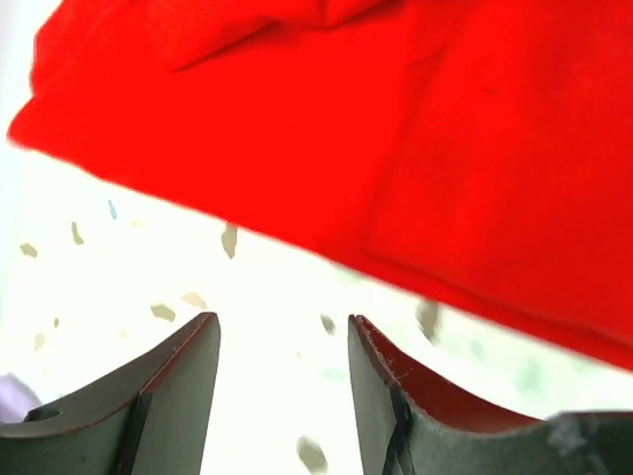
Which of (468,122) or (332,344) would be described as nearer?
(468,122)

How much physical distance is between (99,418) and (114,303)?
0.717 ft

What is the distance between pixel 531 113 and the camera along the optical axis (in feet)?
0.574

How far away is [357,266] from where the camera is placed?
0.203m

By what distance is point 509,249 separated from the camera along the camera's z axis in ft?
0.584

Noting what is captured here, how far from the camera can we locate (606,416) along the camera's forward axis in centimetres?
3.4

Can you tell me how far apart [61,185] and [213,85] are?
0.430ft

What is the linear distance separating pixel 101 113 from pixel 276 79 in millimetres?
113

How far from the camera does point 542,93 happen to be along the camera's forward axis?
0.569 ft

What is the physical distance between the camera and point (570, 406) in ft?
0.574

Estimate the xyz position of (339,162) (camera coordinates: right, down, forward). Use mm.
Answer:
(10, -34, 204)

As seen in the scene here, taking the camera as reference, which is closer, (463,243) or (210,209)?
(463,243)

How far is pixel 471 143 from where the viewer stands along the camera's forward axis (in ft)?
0.598

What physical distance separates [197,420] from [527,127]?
0.157 metres

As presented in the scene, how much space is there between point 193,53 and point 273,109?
5.7 centimetres

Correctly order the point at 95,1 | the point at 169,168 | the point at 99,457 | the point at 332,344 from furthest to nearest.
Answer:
the point at 95,1, the point at 169,168, the point at 332,344, the point at 99,457

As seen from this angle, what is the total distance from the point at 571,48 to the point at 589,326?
104 mm

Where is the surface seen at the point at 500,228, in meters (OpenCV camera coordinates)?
(0.073, -0.004, 0.179)

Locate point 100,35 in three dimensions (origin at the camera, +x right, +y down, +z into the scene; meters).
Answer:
(-0.125, -0.117, 0.258)

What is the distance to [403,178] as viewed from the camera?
0.192 m

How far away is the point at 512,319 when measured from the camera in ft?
0.585

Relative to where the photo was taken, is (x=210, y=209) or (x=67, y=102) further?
(x=67, y=102)

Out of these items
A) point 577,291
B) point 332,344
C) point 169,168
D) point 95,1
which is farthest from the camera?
point 95,1
